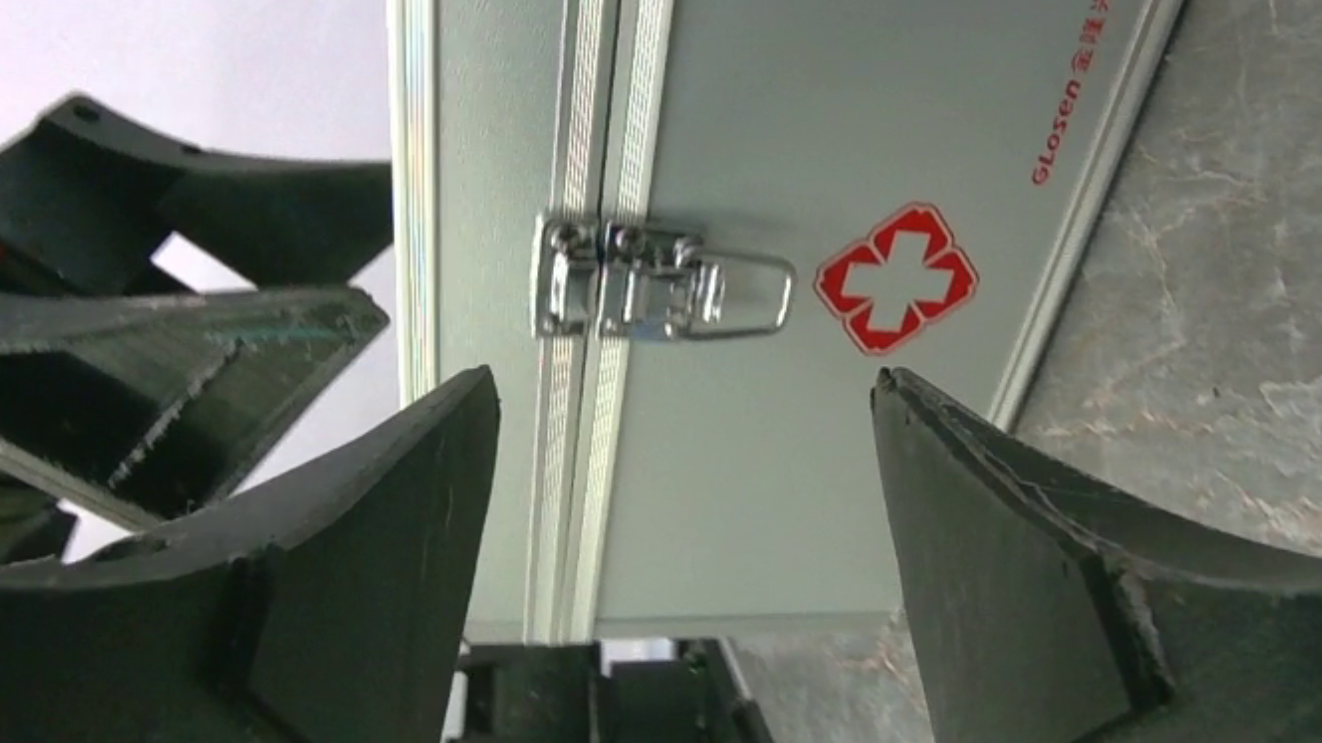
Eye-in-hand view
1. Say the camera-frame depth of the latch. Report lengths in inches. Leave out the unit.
7.1
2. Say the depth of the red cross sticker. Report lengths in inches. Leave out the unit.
7.9
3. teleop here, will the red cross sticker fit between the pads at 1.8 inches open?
yep
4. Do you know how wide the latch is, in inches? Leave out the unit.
1.0
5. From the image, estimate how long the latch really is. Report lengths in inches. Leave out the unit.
2.3
